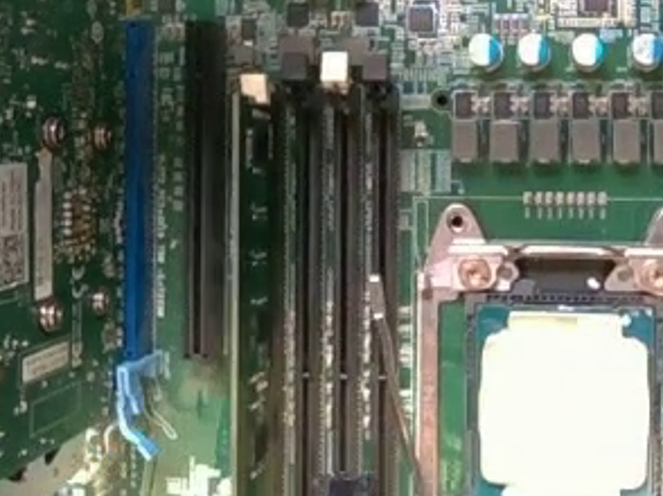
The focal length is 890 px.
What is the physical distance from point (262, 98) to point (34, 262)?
0.065 metres

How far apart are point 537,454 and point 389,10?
122mm

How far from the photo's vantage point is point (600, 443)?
22.3 centimetres

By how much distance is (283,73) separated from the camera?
0.728 ft

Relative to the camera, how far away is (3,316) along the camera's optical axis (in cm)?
19.1

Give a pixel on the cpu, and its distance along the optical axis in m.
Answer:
(564, 404), 0.224 m

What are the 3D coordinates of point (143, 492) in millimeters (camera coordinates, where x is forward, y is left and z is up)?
(259, 51, -67)

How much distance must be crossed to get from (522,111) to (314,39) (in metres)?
0.058

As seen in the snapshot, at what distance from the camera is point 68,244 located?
214 millimetres

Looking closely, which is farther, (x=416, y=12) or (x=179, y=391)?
(x=179, y=391)

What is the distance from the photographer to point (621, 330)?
8.68 inches

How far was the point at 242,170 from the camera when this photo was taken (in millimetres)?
215

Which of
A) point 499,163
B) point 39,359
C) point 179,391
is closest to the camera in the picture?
point 39,359

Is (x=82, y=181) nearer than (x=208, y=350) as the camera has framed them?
Yes

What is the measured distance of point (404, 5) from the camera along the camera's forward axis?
0.233 metres

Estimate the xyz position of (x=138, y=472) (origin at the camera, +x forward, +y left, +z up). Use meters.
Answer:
(0.259, 0.052, -0.061)

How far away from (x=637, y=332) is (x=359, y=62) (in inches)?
3.89

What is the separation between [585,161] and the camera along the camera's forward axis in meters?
0.224
